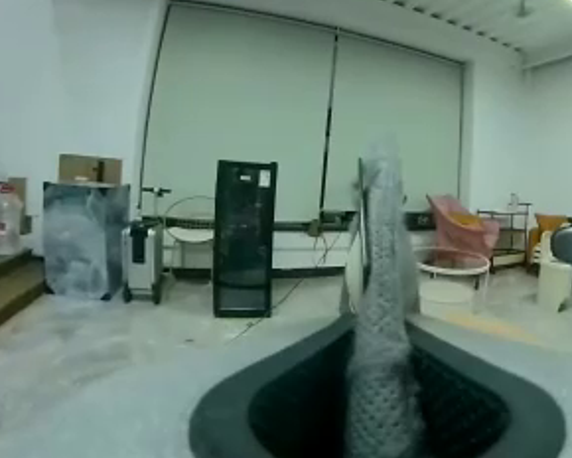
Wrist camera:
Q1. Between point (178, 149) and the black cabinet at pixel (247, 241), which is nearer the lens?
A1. The closer one is the black cabinet at pixel (247, 241).

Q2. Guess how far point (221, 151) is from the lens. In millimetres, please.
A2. Close to 2892 millimetres.

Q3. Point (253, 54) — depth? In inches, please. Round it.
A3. About 107 inches from the camera.

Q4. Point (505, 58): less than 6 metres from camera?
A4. yes

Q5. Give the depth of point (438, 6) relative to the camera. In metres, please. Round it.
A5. About 2.34 metres from the camera.

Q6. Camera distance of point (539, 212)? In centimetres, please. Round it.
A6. It's roughly 299 centimetres from the lens.

